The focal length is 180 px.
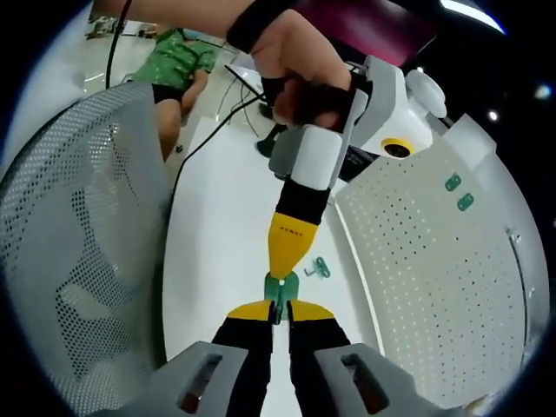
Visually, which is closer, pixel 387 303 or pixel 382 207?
pixel 387 303

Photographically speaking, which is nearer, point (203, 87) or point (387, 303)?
point (387, 303)

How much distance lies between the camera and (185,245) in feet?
0.712

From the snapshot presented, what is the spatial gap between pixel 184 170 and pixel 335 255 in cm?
35.9

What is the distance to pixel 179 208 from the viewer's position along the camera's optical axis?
24.1 cm

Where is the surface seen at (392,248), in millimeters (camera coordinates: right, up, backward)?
(259, -79, -367)

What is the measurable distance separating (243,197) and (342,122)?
264 millimetres

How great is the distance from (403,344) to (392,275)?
0.574 ft

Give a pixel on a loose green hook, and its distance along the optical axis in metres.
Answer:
[319, 268], 0.340 metres

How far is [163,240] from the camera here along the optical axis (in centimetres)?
23.5

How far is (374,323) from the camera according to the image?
0.344 m

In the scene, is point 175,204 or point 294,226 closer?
point 294,226

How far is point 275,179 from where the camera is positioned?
0.430m

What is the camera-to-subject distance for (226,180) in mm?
329

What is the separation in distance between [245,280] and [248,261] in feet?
0.098

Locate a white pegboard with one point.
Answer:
(434, 287)

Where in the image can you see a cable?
(211, 136)

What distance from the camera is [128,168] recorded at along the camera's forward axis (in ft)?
0.418

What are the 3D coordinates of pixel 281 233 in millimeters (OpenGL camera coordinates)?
(0, -10, -105)

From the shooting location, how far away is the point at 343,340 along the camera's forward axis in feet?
0.197
